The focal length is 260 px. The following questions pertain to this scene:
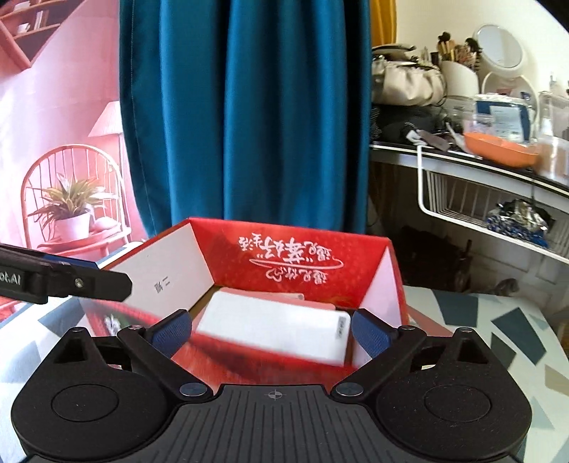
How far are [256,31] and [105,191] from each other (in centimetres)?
73.8

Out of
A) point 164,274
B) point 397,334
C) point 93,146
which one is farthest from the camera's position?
point 93,146

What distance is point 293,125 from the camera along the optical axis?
446 mm

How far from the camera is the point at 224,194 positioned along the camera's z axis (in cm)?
49.5

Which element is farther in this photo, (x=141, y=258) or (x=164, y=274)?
(x=164, y=274)

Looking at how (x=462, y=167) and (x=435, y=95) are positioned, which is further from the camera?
(x=435, y=95)

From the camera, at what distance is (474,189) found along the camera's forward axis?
0.465 metres

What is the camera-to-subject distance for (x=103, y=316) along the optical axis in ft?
0.682

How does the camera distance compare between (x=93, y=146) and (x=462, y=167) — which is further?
(x=93, y=146)

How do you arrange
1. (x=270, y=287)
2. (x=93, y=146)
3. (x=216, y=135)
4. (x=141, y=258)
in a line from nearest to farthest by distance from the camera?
(x=141, y=258) < (x=270, y=287) < (x=216, y=135) < (x=93, y=146)

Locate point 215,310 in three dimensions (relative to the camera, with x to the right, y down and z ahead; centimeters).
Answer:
(-7.2, 7.7, 32.3)

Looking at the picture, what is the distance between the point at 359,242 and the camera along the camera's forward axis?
0.332 meters

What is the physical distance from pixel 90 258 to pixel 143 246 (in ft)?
2.330

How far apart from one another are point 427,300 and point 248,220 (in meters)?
0.370

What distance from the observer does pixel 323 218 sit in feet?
1.615

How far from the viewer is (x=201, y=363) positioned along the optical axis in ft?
0.582

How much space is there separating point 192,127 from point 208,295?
293 mm

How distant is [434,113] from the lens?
507 millimetres

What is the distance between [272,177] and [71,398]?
487 mm

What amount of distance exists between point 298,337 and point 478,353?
0.227 metres

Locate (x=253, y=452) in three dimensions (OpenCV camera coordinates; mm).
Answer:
(-3, 37, 38)

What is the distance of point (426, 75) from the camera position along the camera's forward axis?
0.383 metres

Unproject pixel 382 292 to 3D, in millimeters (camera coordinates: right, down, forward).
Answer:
(120, 47, 273)
